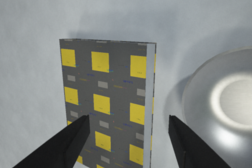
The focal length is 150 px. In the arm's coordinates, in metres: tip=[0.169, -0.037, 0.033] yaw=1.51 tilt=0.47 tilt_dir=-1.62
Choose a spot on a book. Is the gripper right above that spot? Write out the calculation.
Book: at (112, 103)
Going straight down, the gripper lands at: (166, 85)
Gap right in the picture ~ -0.075 m
Gap up in the picture ~ -0.030 m
Picture right, in the arm's axes = (cos(yaw), sin(yaw)) = (cos(1.51), sin(1.51)) = (0.061, 0.998)
Picture up, in the arm's axes = (-sin(yaw), cos(yaw)) = (-0.998, 0.061)
Move = gap right * picture right + gap up * picture up = -0.075 * (0.061, 0.998) + (-0.030) * (-0.998, 0.061) = (0.025, -0.077) m
Target = tip + move = (0.169, -0.037) + (0.025, -0.077) = (0.194, -0.114) m
Distance to move = sqrt(0.025**2 + (-0.077)**2) = 0.081 m
Lined up (within 0.02 m)? 0.081 >= 0.02, so no
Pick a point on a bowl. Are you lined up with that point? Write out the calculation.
Bowl: at (245, 109)
Going straight down, the gripper lands at: (166, 85)
Gap right in the picture ~ 0.100 m
Gap up in the picture ~ -0.013 m
Picture right, in the arm's axes = (cos(yaw), sin(yaw)) = (cos(1.51), sin(1.51)) = (0.061, 0.998)
Picture up, in the arm's axes = (-sin(yaw), cos(yaw)) = (-0.998, 0.061)
Move = gap right * picture right + gap up * picture up = 0.100 * (0.061, 0.998) + (-0.013) * (-0.998, 0.061) = (0.019, 0.099) m
Target = tip + move = (0.169, -0.037) + (0.019, 0.099) = (0.188, 0.062) m
Distance to move = sqrt(0.019**2 + 0.099**2) = 0.101 m
Lined up (within 0.02 m)? 0.101 >= 0.02, so no
